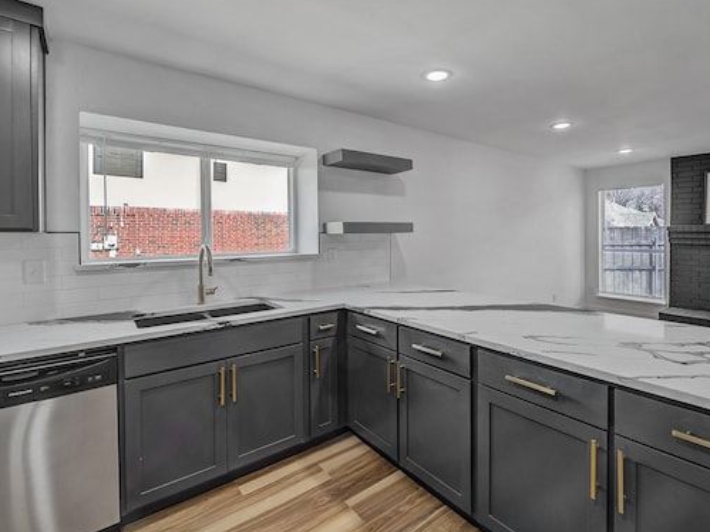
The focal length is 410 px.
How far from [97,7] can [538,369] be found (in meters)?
2.53

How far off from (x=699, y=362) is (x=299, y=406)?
200 cm

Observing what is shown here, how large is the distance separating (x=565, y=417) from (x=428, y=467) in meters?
0.89

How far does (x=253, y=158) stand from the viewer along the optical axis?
3188mm

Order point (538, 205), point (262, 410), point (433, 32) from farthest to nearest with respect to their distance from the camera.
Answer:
point (538, 205), point (262, 410), point (433, 32)

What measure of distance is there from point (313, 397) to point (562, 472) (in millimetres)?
1508

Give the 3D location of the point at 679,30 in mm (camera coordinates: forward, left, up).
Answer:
(1911, -1682, 1220)

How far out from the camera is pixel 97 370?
1.91 meters

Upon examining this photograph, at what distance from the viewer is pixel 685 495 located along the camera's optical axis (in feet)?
3.81

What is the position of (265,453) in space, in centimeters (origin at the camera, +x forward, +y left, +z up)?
(245, 50, -106)

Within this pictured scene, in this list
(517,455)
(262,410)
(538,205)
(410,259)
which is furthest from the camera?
(538,205)

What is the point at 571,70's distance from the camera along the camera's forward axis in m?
2.46

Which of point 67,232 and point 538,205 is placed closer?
point 67,232

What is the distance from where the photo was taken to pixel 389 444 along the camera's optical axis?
2.38m

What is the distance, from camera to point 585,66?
238cm

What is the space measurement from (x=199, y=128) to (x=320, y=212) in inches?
42.8

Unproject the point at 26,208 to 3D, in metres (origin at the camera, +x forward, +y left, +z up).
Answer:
(2.01, 1.52, 0.28)

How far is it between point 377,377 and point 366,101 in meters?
2.11

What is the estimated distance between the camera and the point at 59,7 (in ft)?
6.37

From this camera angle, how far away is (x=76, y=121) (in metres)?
2.34

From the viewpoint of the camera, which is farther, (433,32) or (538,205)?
(538,205)

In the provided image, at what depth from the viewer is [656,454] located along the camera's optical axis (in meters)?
1.21
